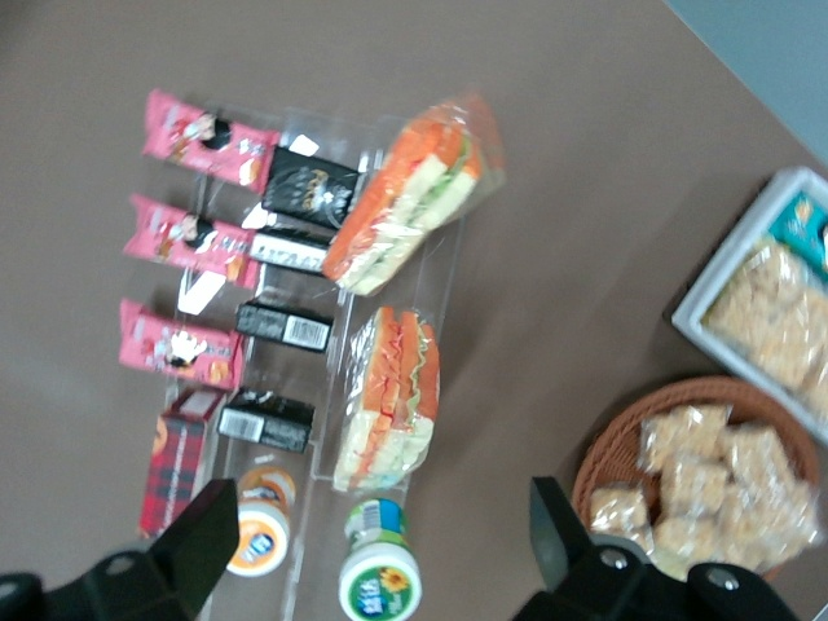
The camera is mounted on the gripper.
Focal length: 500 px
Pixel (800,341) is 6.9 centimetres above the table.
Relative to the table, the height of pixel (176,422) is 11.3 centimetres.
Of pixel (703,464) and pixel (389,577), pixel (703,464) is lower.
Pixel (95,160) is 0.0 centimetres above the table.
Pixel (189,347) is 6.8 centimetres above the table.
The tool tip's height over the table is 38.8 centimetres.
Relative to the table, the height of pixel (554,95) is 0.0 centimetres.
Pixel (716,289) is 5.2 centimetres above the table.
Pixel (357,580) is 23.2 centimetres above the table.
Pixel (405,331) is 17.8 centimetres above the table.
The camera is 53.3 centimetres above the table.
